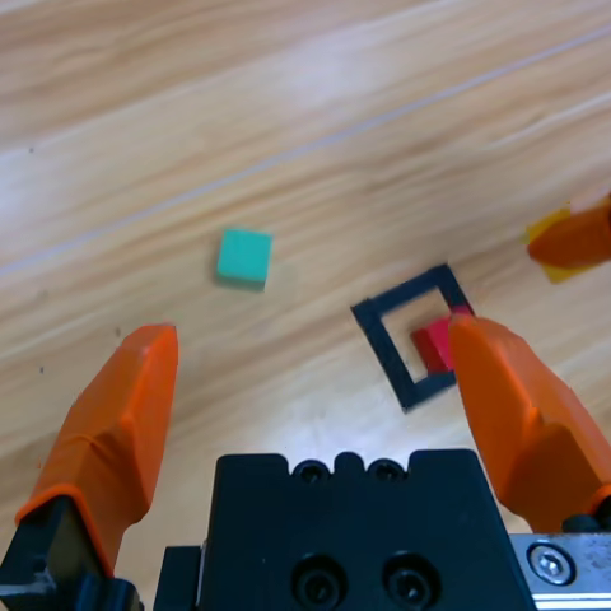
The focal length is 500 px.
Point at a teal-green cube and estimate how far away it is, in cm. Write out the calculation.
Position in the image: (243, 260)
Opposite edges: (239, 286), (249, 231)
Size in the image = sqrt((249 - 239)**2 + (286 - 231)**2) = 56 px
Actual size ~ 4.5 cm
Depth = focal length * actual size / size in the image = 500 * 4.5 / 56 = 40.2 cm
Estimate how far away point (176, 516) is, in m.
0.39
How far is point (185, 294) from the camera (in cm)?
43.2
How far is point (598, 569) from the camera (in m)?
0.07
